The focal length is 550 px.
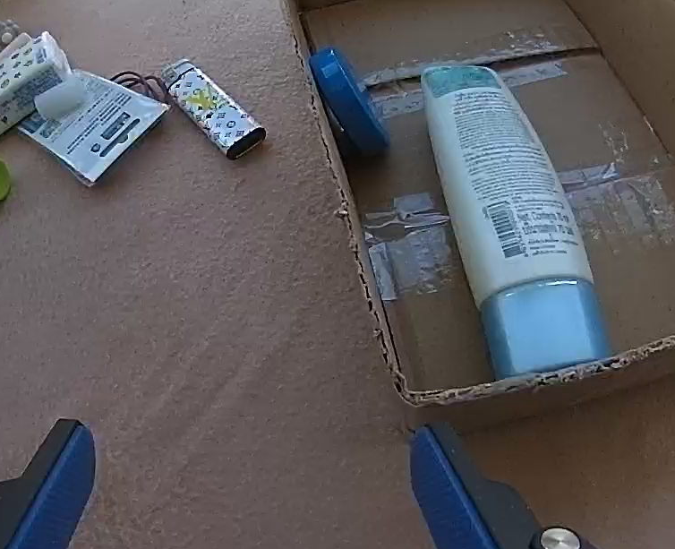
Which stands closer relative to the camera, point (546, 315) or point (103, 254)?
point (546, 315)

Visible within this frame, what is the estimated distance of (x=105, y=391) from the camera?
0.705 feet

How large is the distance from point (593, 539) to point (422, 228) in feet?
0.456

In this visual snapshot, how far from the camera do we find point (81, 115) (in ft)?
0.918

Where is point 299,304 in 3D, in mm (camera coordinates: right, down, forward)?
(-15, 12, 223)

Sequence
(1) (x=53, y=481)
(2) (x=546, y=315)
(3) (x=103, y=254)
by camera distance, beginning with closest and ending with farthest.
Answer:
(1) (x=53, y=481) → (2) (x=546, y=315) → (3) (x=103, y=254)

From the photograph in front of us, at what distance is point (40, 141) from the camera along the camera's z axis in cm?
27.9

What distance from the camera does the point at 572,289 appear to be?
0.562 feet

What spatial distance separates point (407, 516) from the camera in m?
0.180

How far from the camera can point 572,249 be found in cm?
17.7

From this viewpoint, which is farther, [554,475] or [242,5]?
[242,5]

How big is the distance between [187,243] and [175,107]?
0.092m

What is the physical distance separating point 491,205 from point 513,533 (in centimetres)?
13.0

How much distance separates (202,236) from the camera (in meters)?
0.244

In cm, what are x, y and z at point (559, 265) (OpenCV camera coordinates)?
(7.5, -0.3, 17.4)

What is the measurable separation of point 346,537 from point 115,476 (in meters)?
0.095

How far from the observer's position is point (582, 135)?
0.238 metres

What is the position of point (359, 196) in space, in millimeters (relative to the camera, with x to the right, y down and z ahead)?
(10, -33, 237)

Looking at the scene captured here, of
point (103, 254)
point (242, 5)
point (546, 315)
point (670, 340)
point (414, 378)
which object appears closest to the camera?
point (670, 340)

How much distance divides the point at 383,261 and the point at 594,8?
0.619 ft

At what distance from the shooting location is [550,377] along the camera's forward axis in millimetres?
134

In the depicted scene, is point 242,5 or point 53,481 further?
point 242,5

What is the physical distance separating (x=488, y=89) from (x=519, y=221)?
6.8cm
